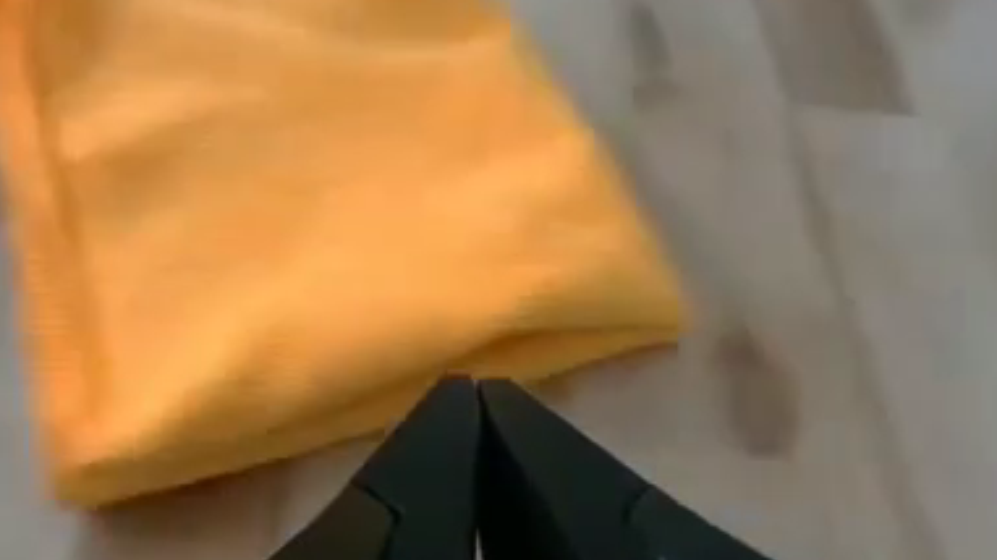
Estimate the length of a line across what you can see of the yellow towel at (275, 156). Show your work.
True span ≈ 15.0 cm
Opposite edges: (12, 222), (555, 86)
Span in the image = √((555 − 12)² + (222 − 86)²) = 560 px
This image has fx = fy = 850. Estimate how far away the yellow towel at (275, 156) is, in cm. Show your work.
Depth = focal length × true span / span in the image = 850 × 15.0 / 560 = 22.8 cm
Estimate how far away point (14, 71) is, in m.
0.243
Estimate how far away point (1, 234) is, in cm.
22.4
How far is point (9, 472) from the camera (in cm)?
18.6
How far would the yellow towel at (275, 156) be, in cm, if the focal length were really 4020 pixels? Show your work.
Depth = focal length × true span / span in the image = 4020 × 15.0 / 560 = 107.7 cm
